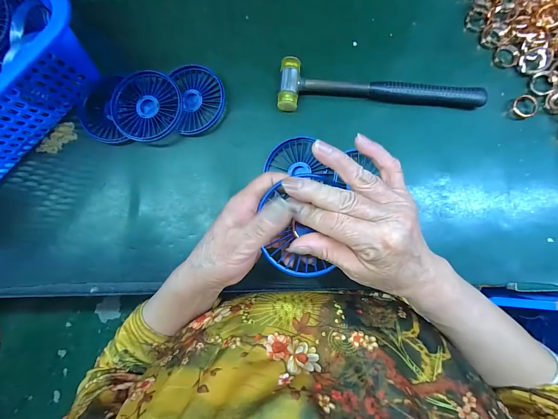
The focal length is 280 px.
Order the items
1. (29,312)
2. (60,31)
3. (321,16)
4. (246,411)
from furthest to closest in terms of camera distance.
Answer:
(29,312), (321,16), (60,31), (246,411)

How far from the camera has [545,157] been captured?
0.330m

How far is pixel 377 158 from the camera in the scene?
228 mm

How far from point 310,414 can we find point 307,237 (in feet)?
0.375

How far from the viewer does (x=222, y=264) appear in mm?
225

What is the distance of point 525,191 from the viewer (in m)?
0.326

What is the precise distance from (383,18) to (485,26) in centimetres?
12.1

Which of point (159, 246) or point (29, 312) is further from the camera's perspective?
point (29, 312)

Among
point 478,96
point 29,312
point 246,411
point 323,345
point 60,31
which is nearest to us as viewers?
point 246,411

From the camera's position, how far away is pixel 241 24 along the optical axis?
1.209 ft

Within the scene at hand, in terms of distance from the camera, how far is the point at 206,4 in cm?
37.8

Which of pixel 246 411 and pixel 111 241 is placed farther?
pixel 111 241

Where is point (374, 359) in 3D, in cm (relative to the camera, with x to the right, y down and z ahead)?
(7.1, 11.2, 20.8)

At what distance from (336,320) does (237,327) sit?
3.46 inches

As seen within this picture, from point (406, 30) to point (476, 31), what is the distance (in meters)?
0.082

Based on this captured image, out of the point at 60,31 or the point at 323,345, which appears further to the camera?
the point at 60,31

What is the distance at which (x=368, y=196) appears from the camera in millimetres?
215

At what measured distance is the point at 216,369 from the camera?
8.30 inches

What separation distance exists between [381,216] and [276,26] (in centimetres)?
30.7

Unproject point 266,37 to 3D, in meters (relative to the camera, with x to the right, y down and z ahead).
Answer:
(-0.016, -0.226, 0.366)

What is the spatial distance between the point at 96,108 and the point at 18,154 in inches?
4.70

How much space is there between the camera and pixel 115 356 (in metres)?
0.291

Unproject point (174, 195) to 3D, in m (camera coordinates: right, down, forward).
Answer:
(-0.133, -0.018, 0.356)
